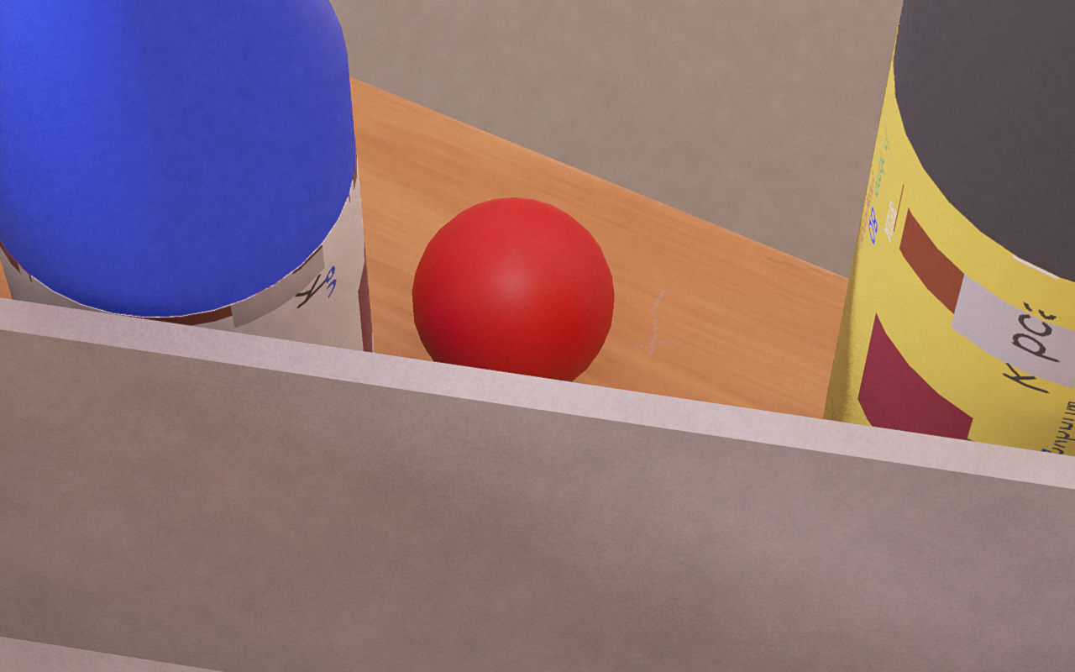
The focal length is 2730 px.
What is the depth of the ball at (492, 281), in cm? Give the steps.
Real size ≈ 3.9 cm
Opposite edges: (415, 270), (613, 299)
Size in pixels = √((613 - 415)² + (299 - 270)²) = 200 px
Depth = focal length × real size / size in pixels = 2730 × 3.9 / 200 = 53.2 cm
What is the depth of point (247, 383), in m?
0.42
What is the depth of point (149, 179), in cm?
39.6
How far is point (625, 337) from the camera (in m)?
0.56
